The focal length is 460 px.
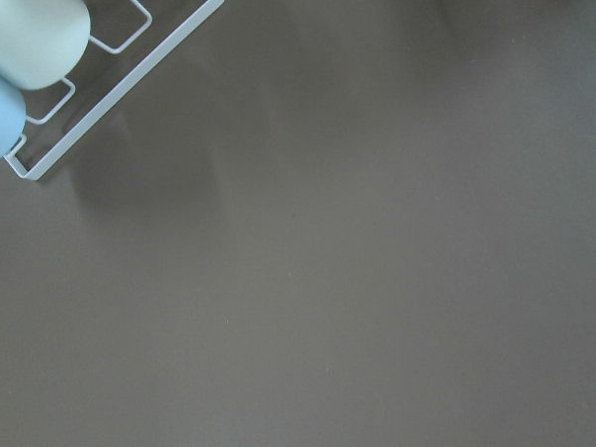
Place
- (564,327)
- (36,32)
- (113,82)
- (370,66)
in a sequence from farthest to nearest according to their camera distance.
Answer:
(113,82) > (370,66) > (564,327) > (36,32)

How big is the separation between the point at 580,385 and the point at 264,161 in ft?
0.915

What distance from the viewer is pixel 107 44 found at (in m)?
0.389

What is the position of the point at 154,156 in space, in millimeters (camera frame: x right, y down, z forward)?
(-117, -54, 377)

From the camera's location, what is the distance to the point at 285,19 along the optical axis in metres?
0.368

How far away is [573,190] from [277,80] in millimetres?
234

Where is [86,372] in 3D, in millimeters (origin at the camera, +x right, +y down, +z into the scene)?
(-171, 121, 372)

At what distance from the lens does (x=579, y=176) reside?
0.326 meters

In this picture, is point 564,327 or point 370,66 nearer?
point 564,327

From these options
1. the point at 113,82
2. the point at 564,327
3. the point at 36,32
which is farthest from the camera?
the point at 113,82

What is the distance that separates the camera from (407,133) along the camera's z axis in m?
0.346

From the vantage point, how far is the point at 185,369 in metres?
0.359

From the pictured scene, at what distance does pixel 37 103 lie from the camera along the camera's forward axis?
15.50 inches

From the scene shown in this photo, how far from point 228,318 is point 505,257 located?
21.1 cm

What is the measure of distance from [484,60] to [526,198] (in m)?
0.106

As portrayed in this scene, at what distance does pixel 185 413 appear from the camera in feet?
1.170

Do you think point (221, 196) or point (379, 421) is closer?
point (379, 421)

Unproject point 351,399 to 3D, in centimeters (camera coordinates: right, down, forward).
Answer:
(4.0, 13.0, 33.8)

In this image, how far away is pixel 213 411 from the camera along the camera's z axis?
0.353m

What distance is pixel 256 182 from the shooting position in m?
0.362

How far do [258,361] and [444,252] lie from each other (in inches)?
6.38

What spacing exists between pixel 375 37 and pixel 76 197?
27.4 cm

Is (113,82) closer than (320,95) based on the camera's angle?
No
